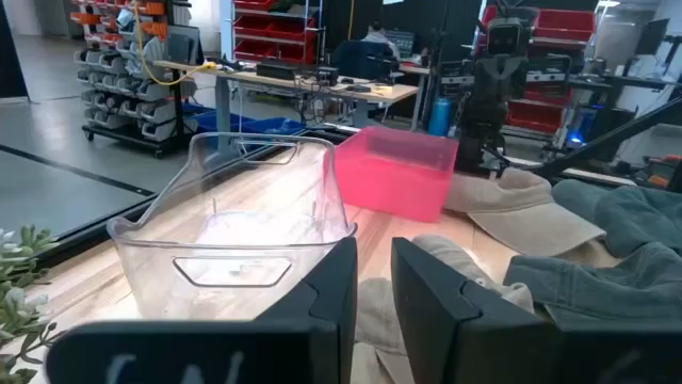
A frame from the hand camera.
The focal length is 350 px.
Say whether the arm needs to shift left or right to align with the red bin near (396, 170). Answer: Right
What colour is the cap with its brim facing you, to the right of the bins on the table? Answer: The cap is beige.
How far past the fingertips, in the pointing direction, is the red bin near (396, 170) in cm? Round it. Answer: 37 cm
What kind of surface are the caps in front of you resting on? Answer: A light wooden tabletop
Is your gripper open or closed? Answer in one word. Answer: Open
